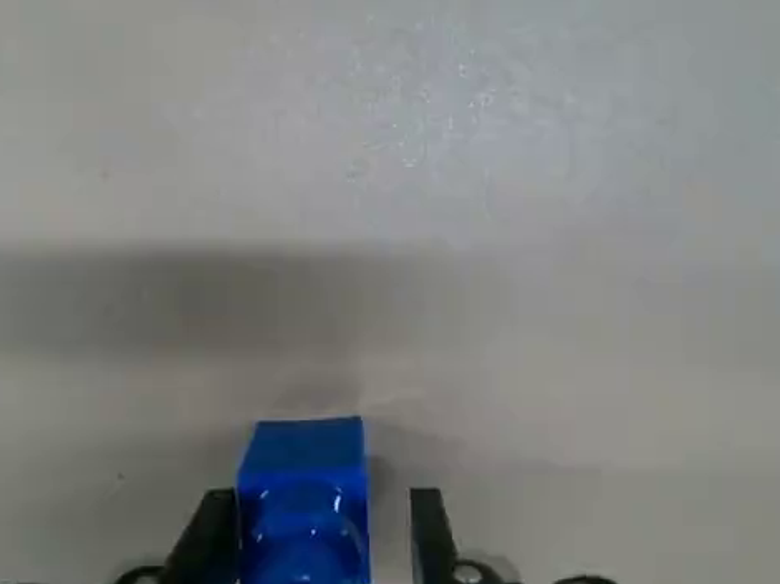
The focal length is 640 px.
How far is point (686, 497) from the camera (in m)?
0.189
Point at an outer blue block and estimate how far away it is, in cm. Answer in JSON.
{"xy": [303, 477], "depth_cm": 14.6}
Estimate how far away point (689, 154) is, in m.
0.176
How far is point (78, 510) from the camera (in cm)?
18.4
